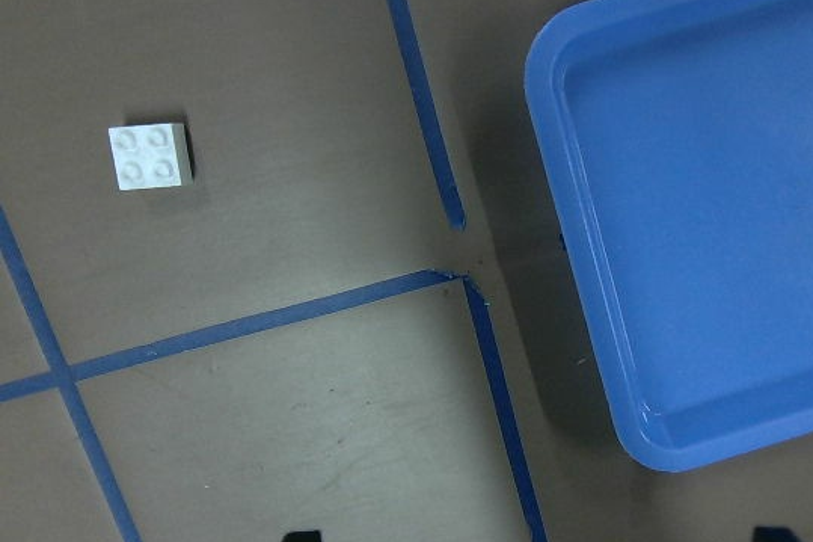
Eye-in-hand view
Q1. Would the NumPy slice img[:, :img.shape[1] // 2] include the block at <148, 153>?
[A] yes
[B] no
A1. A

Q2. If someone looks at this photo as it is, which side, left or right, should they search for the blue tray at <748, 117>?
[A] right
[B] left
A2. A

